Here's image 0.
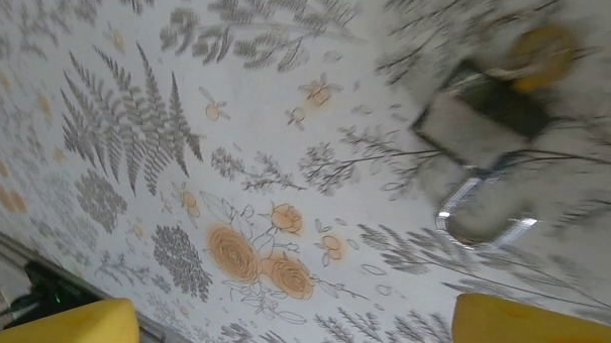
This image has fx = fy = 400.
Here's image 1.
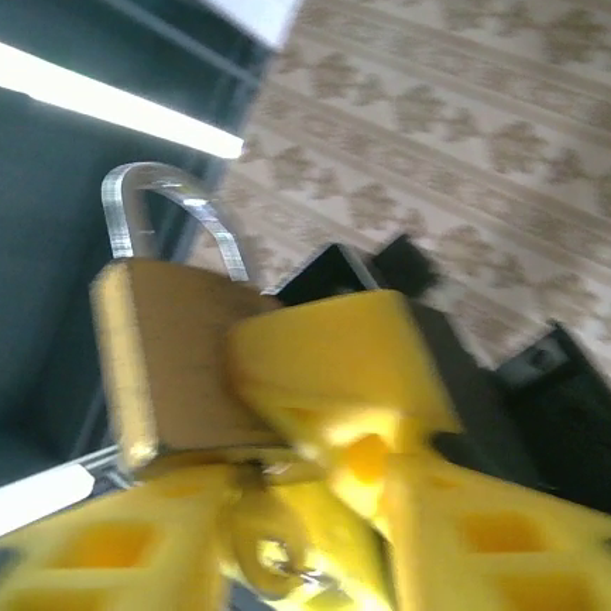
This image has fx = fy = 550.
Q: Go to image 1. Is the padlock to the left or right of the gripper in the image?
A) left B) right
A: A
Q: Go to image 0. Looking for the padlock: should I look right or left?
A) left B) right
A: B
